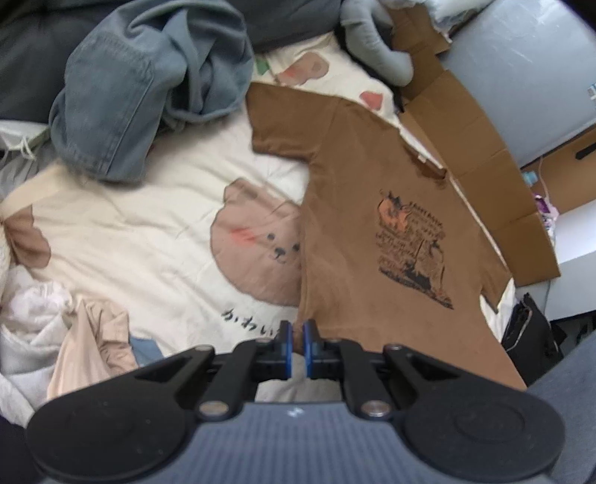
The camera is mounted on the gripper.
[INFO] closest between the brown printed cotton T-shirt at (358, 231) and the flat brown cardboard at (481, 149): brown printed cotton T-shirt
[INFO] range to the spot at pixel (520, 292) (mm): 661
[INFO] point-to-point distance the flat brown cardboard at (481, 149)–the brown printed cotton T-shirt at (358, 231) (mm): 519
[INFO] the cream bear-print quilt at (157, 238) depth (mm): 308
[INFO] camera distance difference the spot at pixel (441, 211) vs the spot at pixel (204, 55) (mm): 274
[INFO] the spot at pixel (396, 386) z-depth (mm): 72
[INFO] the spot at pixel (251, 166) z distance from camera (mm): 397
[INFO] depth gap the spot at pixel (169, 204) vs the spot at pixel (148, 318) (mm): 51
